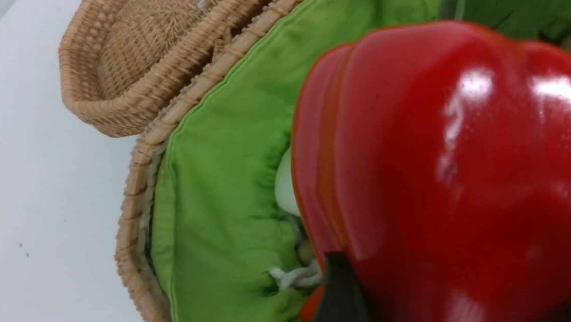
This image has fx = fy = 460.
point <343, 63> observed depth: 0.10 metres
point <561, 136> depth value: 0.08 metres
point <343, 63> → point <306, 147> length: 0.02 metres
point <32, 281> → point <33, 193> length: 0.07 metres
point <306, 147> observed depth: 0.11 metres
